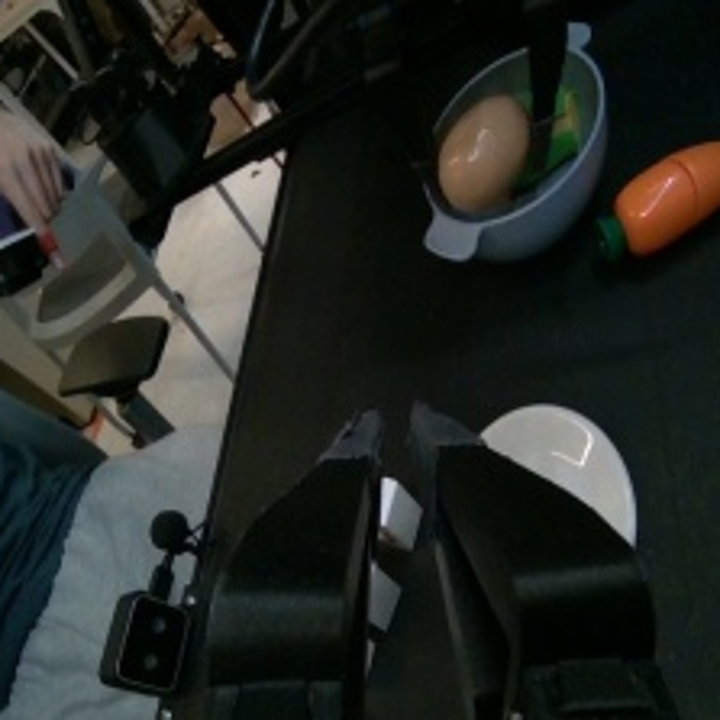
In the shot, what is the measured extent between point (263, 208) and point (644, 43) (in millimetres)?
1881

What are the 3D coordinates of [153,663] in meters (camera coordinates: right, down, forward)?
(-0.143, 0.157, 0.349)

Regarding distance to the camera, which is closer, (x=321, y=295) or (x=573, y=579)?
(x=573, y=579)

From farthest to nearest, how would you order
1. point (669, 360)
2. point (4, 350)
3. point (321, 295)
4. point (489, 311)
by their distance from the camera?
point (4, 350)
point (321, 295)
point (489, 311)
point (669, 360)

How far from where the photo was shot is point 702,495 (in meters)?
0.246

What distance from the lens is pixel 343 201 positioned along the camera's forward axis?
543 millimetres

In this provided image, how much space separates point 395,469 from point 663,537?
167 millimetres

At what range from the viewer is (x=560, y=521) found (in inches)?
3.23

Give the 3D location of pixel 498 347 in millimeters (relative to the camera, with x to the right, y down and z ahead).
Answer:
(97, -7, 353)

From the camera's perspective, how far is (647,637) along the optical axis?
0.229ft

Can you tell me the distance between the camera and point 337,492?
0.320ft

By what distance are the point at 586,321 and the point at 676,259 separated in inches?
2.36

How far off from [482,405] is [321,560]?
276mm

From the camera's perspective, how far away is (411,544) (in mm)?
314

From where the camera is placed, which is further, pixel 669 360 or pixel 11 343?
pixel 11 343

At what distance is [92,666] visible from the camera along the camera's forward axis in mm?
562

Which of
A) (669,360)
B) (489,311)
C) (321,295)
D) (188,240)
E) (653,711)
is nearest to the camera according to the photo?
(653,711)

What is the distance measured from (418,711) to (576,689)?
0.777ft

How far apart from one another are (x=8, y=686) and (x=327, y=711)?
0.710m

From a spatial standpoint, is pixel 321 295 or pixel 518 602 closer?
pixel 518 602

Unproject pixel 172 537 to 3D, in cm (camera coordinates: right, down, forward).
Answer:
(-14.6, 10.4, 39.7)

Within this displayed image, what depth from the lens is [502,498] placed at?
0.091 m

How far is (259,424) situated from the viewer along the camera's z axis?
455 millimetres
